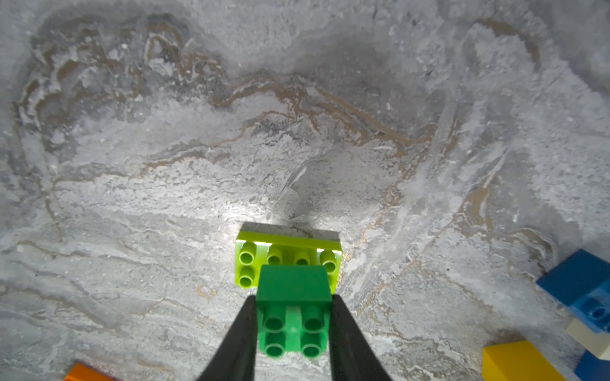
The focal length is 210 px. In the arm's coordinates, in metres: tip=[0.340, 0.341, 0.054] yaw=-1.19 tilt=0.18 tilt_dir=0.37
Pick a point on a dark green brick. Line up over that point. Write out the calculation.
Dark green brick: at (294, 283)
Going straight down, the gripper lands at: (297, 308)
Error right in the picture ≈ -0.002 m
Error up in the picture ≈ 0.013 m
Picture right, in the arm's axes = (cos(yaw), sin(yaw)) = (cos(-1.19), sin(-1.19)) = (0.372, -0.928)
Picture up, in the arm's axes = (-sin(yaw), cos(yaw)) = (0.928, 0.372)
Move = error right × picture right + error up × picture up = -0.002 × (0.372, -0.928) + 0.013 × (0.928, 0.372) = (0.011, 0.007) m
Target = tip + move = (0.340, 0.341) + (0.011, 0.007) = (0.351, 0.348) m
Length of the move = √(0.011² + 0.007²) = 0.013 m
Lined up before moving (within 0.02 m)? 0.013 < 0.02, so yes
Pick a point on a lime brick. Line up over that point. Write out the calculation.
Lime brick: at (283, 245)
Going straight down, the gripper lands at: (297, 308)
Error right in the picture ≈ -0.008 m
Error up in the picture ≈ 0.010 m
Picture right, in the arm's axes = (cos(yaw), sin(yaw)) = (cos(-1.19), sin(-1.19)) = (0.372, -0.928)
Picture up, in the arm's axes = (-sin(yaw), cos(yaw)) = (0.928, 0.372)
Move = error right × picture right + error up × picture up = -0.008 × (0.372, -0.928) + 0.010 × (0.928, 0.372) = (0.006, 0.011) m
Target = tip + move = (0.340, 0.341) + (0.006, 0.011) = (0.346, 0.352) m
Length of the move = √(0.006² + 0.011²) = 0.013 m
Lined up before moving (within 0.02 m)? 0.013 < 0.02, so yes
